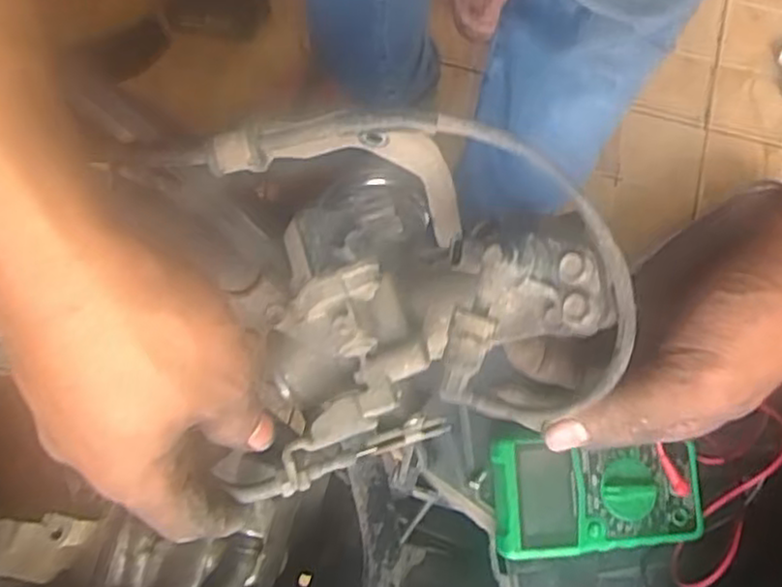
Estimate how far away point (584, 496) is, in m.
0.468
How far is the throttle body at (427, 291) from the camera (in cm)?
28.4
